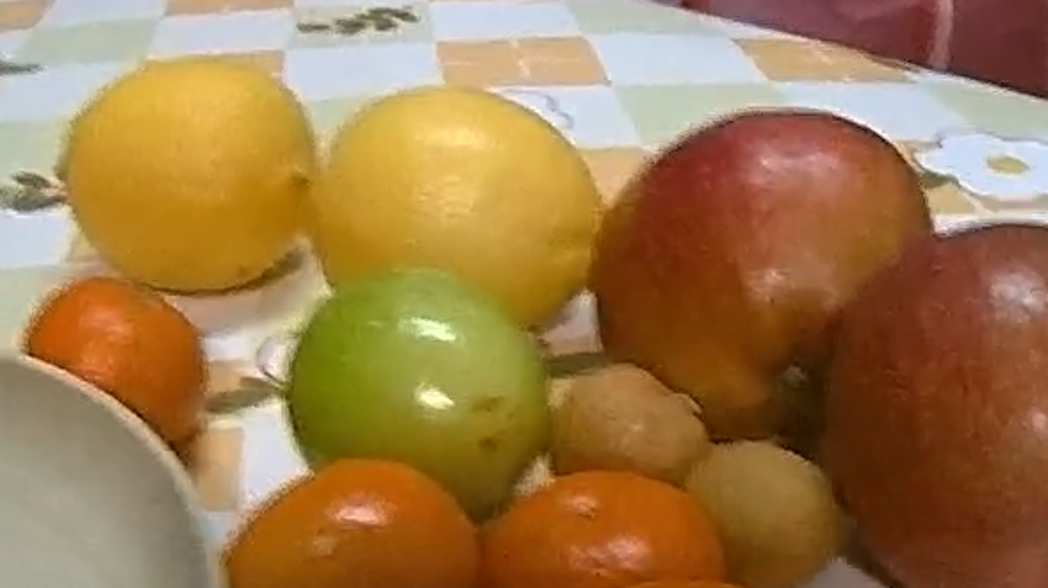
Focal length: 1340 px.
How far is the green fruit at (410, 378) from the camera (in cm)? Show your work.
Actual size ≈ 4.6 cm
Edge pixels: (296, 342), (548, 422)
Size in the image = sqrt((548 - 296)^2 + (422 - 342)^2) = 264 px
Depth = focal length * actual size / size in the image = 1340 * 4.6 / 264 = 23.3 cm
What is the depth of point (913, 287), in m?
0.20
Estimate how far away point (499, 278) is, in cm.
26.4
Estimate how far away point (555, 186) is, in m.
0.27
